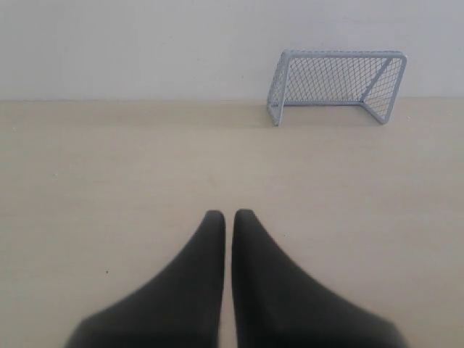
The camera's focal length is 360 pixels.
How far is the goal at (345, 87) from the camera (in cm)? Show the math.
Real size ≈ 21.9 cm
Opposite edges: (270, 87), (398, 88)
Apparent size = √((398 - 270)² + (88 - 87)²) = 128 px
Distance = focal length · real size / apparent size = 360 · 21.9 / 128 = 61.6 cm
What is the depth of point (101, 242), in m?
0.363
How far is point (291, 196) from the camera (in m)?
0.443
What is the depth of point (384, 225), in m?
0.407
